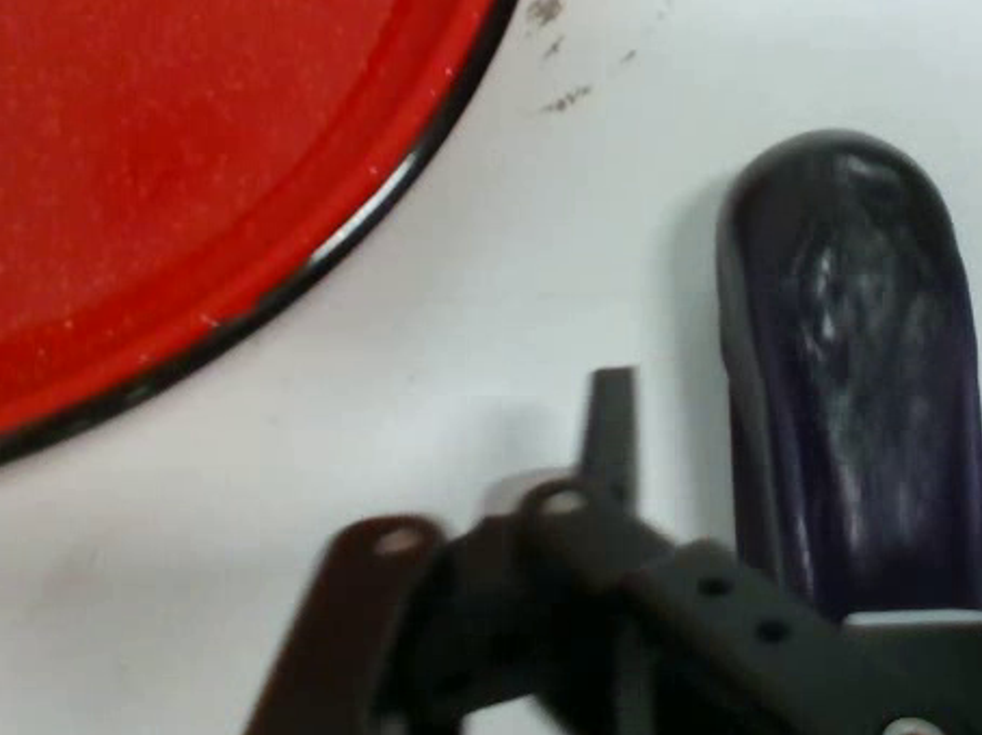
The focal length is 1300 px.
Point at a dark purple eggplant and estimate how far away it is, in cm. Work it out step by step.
Pixel: (851, 344)
Endpoints: (729, 384), (977, 365)
Size in pixels = sqrt((977 - 729)^2 + (384 - 365)^2) = 249 px
Actual size ≈ 4.1 cm
Depth = focal length * actual size / size in pixels = 1300 * 4.1 / 249 = 21.4 cm
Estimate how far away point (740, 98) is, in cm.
25.7
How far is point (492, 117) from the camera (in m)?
0.251
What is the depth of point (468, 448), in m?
0.230
